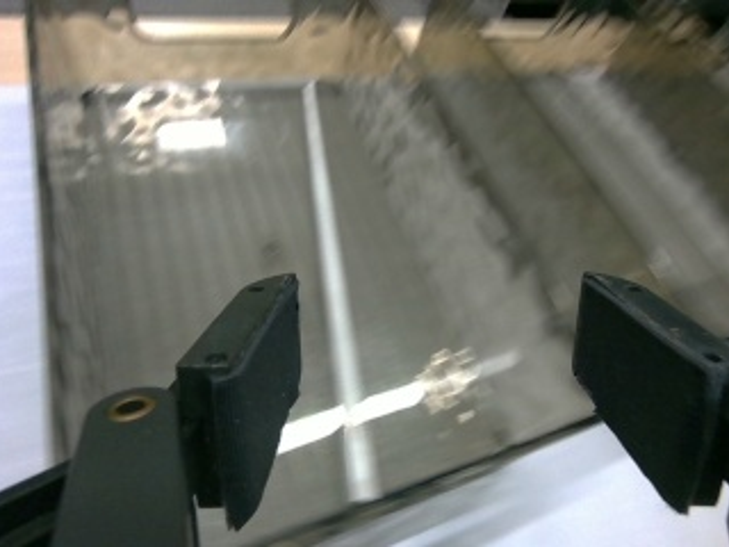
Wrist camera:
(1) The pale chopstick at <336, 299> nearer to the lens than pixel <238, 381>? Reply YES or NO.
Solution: NO
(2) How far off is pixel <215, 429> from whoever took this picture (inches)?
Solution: about 2.7 in
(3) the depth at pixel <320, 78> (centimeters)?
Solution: about 32.5 cm
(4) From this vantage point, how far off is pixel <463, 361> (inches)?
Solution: about 9.1 in
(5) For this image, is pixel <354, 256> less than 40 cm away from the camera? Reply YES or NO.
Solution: YES
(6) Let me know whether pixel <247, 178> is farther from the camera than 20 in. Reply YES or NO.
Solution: NO
